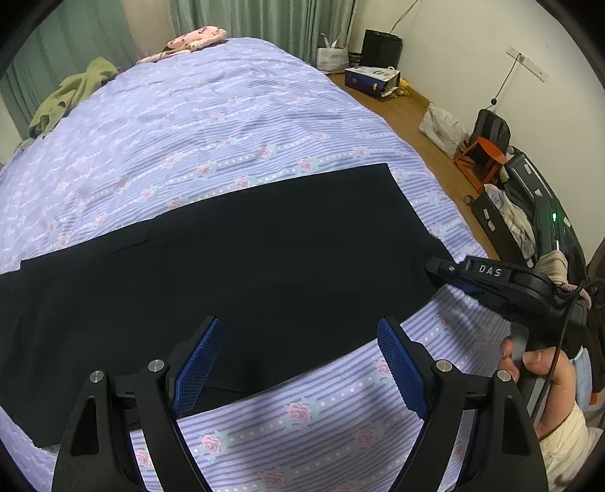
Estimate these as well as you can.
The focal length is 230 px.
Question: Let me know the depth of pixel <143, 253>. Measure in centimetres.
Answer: About 20.9 centimetres

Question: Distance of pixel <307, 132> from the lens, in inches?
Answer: About 12.7 inches

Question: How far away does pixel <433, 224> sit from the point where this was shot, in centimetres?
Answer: About 28.2 centimetres

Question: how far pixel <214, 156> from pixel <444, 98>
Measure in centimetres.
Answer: About 198.2 centimetres

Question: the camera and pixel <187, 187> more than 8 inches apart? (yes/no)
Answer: Yes

